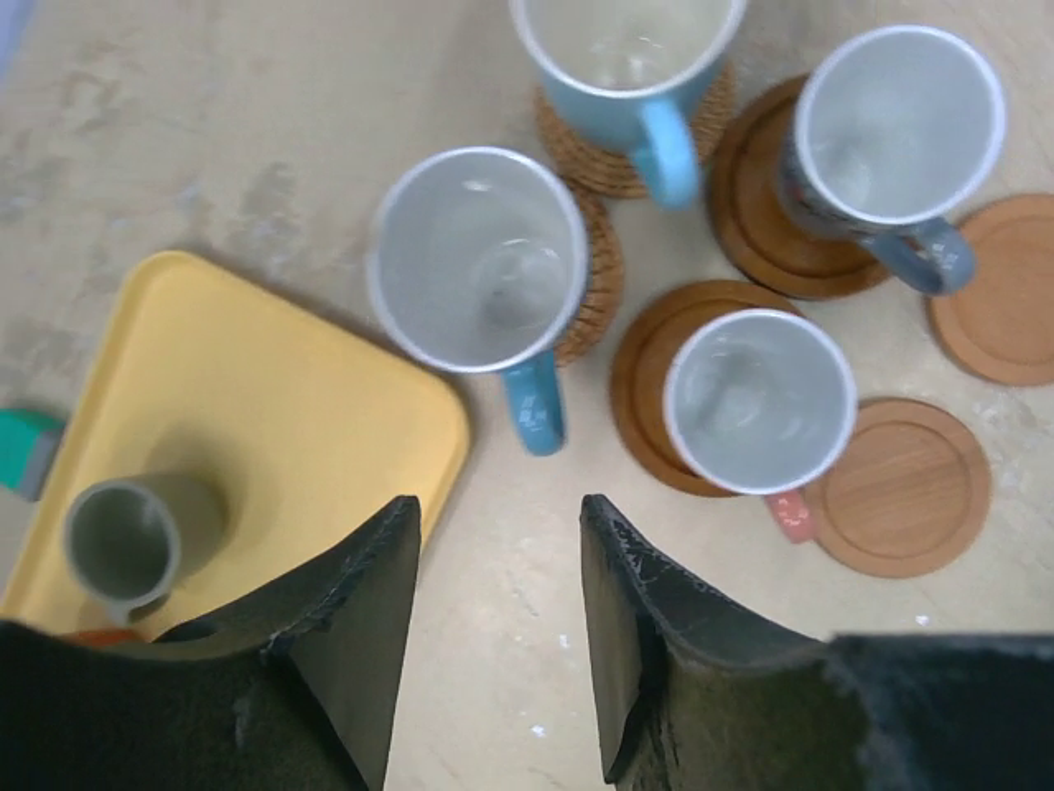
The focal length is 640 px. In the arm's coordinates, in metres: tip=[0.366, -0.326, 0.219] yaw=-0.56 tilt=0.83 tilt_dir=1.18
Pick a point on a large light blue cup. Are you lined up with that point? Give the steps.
Large light blue cup: pixel (631, 66)
Going straight down, the gripper lands at: (581, 441)
Gap right in the picture ≈ 0.025 m
Gap up in the picture ≈ 0.187 m
Picture right, in the arm's axes = (cos(yaw), sin(yaw)) = (cos(-0.56), sin(-0.56)) = (0.847, -0.531)
Picture up, in the arm's axes = (-sin(yaw), cos(yaw)) = (0.531, 0.847)
Move = gap right × picture right + gap up × picture up = 0.025 × (0.847, -0.531) + 0.187 × (0.531, 0.847) = (0.120, 0.145) m
Goal = tip + move = (0.366, -0.326) + (0.120, 0.145) = (0.486, -0.181) m
Length of the move = √(0.120² + 0.145²) = 0.188 m
Lined up (within 0.02 m)? 0.188 ≥ 0.02, so no
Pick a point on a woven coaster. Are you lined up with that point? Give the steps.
Woven coaster: pixel (601, 300)
Going straight down, the gripper lands at: (581, 441)
Gap right in the picture ≈ 0.011 m
Gap up in the picture ≈ 0.073 m
Picture right, in the arm's axes = (cos(yaw), sin(yaw)) = (cos(-0.56), sin(-0.56)) = (0.847, -0.531)
Picture up, in the arm's axes = (-sin(yaw), cos(yaw)) = (0.531, 0.847)
Move = gap right × picture right + gap up × picture up = 0.011 × (0.847, -0.531) + 0.073 × (0.531, 0.847) = (0.048, 0.056) m
Goal = tip + move = (0.366, -0.326) + (0.048, 0.056) = (0.414, -0.270) m
Length of the move = √(0.048² + 0.056²) = 0.074 m
Lined up (within 0.02 m)? 0.074 ≥ 0.02, so no
